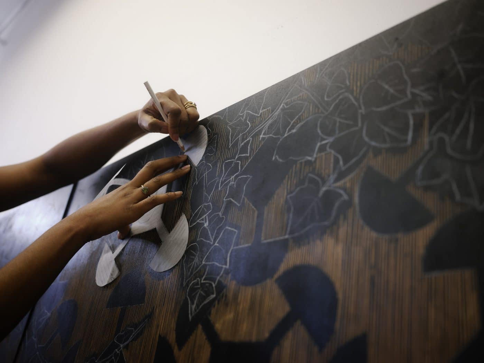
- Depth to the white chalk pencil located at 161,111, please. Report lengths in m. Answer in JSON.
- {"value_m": 0.609}
